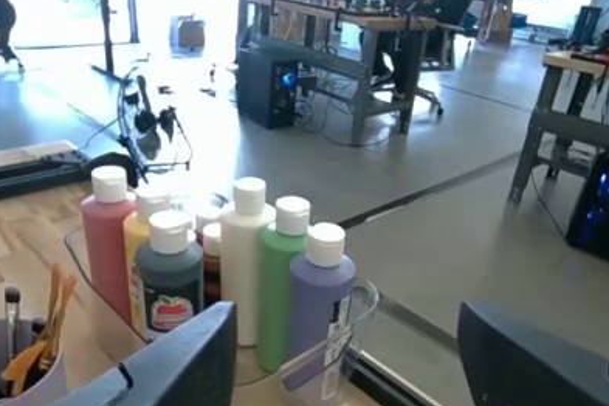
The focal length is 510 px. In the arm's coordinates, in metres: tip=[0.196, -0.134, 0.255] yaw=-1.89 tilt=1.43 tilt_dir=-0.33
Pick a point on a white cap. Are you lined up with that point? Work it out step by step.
White cap: at (326, 236)
Going straight down, the gripper lands: below the image
Offset right in the image: about 0.004 m
Offset up in the image: about 0.232 m
Image right, in the arm's axes = (cos(yaw), sin(yaw)) = (cos(-1.89), sin(-1.89)) = (-0.314, -0.949)
Image up, in the arm's axes = (-sin(yaw), cos(yaw)) = (0.949, -0.314)
Move = offset right * image right + offset up * image up = 0.004 * (-0.314, -0.949) + 0.232 * (0.949, -0.314) = (0.219, -0.077) m
Goal = tip + move = (0.196, -0.134) + (0.219, -0.077) = (0.415, -0.211) m
Distance to move = sqrt(0.219^2 + (-0.077)^2) = 0.232 m
Lined up (within 0.02 m)? 0.232 >= 0.02, so no
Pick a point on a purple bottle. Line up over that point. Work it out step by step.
Purple bottle: at (323, 268)
Going straight down, the gripper lands: below the image
Offset right in the image: about 0.004 m
Offset up in the image: about 0.225 m
Image right, in the arm's axes = (cos(yaw), sin(yaw)) = (cos(-1.89), sin(-1.89)) = (-0.314, -0.949)
Image up, in the arm's axes = (-sin(yaw), cos(yaw)) = (0.949, -0.314)
Move = offset right * image right + offset up * image up = 0.004 * (-0.314, -0.949) + 0.225 * (0.949, -0.314) = (0.212, -0.074) m
Goal = tip + move = (0.196, -0.134) + (0.212, -0.074) = (0.408, -0.208) m
Distance to move = sqrt(0.212^2 + (-0.074)^2) = 0.225 m
Lined up before moving (within 0.02 m)? 0.225 >= 0.02, so no
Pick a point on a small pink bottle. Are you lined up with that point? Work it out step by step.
Small pink bottle: at (109, 205)
Going straight down, the gripper lands: below the image
Offset right in the image: about -0.174 m
Offset up in the image: about 0.296 m
Image right, in the arm's axes = (cos(yaw), sin(yaw)) = (cos(-1.89), sin(-1.89)) = (-0.314, -0.949)
Image up, in the arm's axes = (-sin(yaw), cos(yaw)) = (0.949, -0.314)
Move = offset right * image right + offset up * image up = -0.174 * (-0.314, -0.949) + 0.296 * (0.949, -0.314) = (0.336, 0.072) m
Goal = tip + move = (0.196, -0.134) + (0.336, 0.072) = (0.532, -0.062) m
Distance to move = sqrt(0.336^2 + 0.072^2) = 0.344 m
Lined up (within 0.02 m)? 0.344 >= 0.02, so no
